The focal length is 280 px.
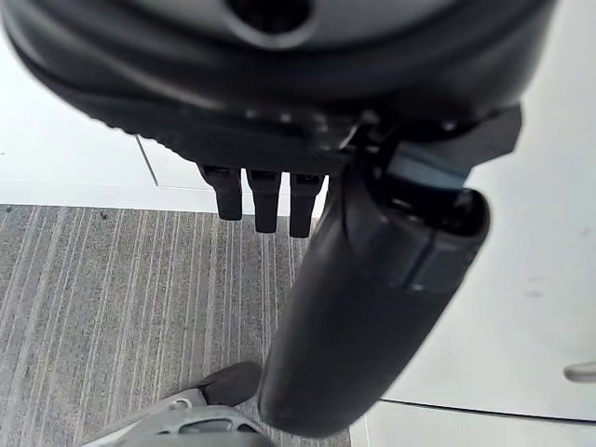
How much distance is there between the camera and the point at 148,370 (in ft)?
1.69

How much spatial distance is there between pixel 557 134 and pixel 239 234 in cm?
59.0

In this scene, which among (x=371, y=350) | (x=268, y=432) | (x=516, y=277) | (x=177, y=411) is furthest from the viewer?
(x=268, y=432)

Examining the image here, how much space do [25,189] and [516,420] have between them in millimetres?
819

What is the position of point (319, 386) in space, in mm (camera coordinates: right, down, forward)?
(2, 41, 76)

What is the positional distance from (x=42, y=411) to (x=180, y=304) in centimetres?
26.2

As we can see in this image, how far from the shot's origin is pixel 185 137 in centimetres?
6.1

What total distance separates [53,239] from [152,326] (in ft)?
0.92

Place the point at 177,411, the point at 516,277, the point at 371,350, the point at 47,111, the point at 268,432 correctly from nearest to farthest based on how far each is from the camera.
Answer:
the point at 371,350
the point at 516,277
the point at 177,411
the point at 47,111
the point at 268,432

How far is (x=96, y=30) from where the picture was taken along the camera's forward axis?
0.04m

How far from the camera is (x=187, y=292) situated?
0.58 metres

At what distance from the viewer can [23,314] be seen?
51.4cm

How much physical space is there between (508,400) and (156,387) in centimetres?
54.2

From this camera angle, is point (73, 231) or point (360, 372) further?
point (73, 231)

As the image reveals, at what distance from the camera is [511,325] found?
185mm

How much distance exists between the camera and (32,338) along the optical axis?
50.1 cm

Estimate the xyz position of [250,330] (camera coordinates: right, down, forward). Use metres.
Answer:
(-0.122, 0.194, 0.575)

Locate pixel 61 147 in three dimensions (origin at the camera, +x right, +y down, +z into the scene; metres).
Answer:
(-0.411, -0.144, 0.465)

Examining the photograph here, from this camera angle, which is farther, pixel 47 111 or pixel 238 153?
pixel 47 111

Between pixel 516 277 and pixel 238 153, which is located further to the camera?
pixel 516 277

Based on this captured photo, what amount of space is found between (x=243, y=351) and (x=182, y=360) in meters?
0.11

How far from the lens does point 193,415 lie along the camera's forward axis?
0.21 meters

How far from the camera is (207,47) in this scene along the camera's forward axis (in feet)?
0.14
